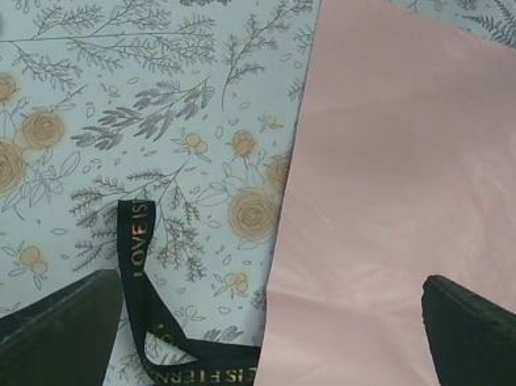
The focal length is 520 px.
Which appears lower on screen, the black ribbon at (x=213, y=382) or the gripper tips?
The black ribbon at (x=213, y=382).
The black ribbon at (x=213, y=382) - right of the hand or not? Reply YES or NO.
NO.
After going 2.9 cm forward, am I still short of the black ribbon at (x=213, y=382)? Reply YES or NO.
YES.
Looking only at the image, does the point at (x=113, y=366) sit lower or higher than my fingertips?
Lower.
